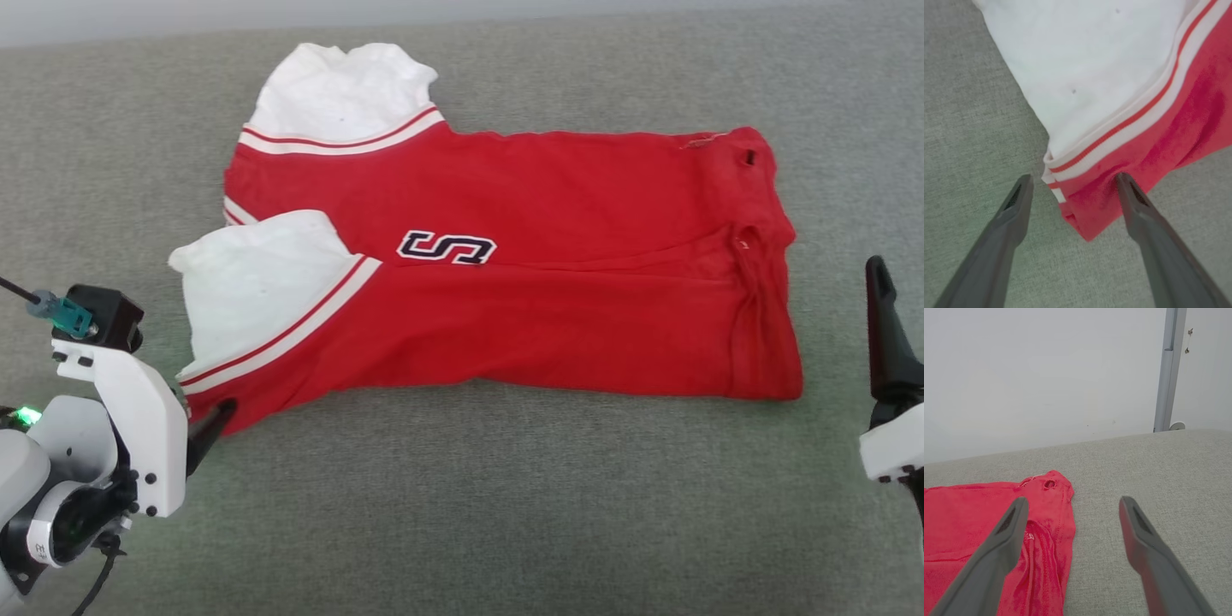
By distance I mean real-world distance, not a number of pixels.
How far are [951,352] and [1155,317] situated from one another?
16.58 inches

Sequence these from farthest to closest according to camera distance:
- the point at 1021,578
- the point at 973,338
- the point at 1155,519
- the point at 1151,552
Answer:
the point at 973,338 → the point at 1155,519 → the point at 1021,578 → the point at 1151,552

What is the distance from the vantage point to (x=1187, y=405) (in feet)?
2.03

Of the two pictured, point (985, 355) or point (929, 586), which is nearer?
point (929, 586)

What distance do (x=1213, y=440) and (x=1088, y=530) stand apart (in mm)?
278

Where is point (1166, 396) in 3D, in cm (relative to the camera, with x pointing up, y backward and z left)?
(17.0, -59.6, -23.0)

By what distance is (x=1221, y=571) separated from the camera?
0.679 ft

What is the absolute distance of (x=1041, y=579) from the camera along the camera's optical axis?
199 mm

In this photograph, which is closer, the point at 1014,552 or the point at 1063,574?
the point at 1014,552

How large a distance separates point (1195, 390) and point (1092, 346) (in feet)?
1.01

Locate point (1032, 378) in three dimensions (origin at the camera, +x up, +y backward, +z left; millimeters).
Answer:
(186, -496, 102)

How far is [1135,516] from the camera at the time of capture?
9.0cm

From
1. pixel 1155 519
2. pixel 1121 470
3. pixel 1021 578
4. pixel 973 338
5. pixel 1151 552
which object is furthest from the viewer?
pixel 973 338

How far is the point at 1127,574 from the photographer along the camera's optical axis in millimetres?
210

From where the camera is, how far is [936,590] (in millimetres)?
204

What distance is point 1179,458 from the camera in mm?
347

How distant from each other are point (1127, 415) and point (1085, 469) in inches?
11.29

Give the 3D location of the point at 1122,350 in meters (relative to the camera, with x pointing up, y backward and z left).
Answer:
(0.238, -0.484, -0.095)

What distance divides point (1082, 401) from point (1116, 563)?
40.2 cm

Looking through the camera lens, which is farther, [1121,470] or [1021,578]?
[1121,470]

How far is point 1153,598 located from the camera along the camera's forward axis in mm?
69

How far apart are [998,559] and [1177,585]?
55 mm

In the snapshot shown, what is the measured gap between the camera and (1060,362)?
48.5cm
